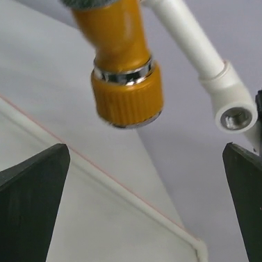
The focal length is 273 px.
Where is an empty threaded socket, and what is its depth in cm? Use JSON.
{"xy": [236, 117], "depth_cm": 25.8}
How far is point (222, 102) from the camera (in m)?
0.249
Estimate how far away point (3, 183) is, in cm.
8.8
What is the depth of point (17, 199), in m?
0.091
